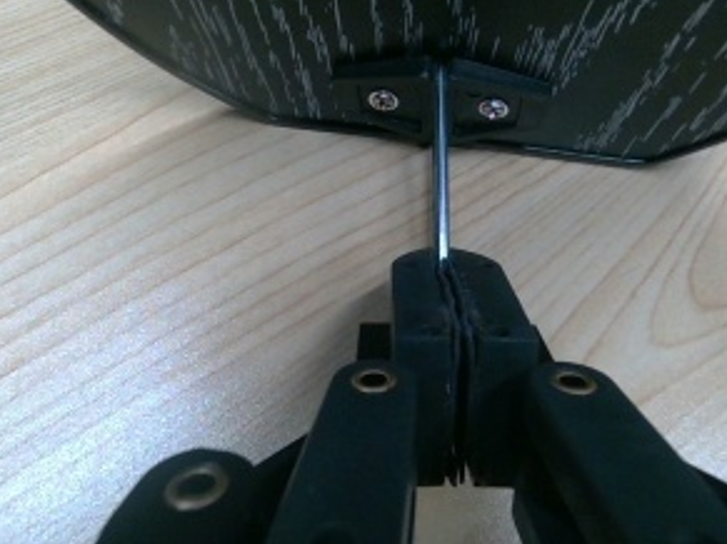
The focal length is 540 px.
sensor-to-spot at (610, 235) distance	125 millimetres
sensor-to-thin metal stem @ (440, 163) distance	102 millimetres
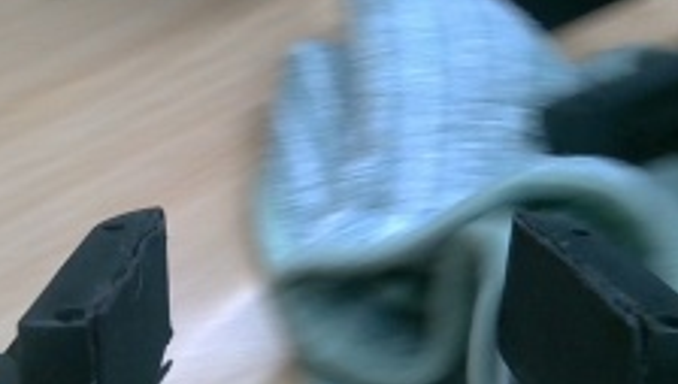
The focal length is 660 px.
sensor-to-spot at (482, 279) distance	119 millimetres
sensor-to-spot at (355, 210) distance	158 millimetres
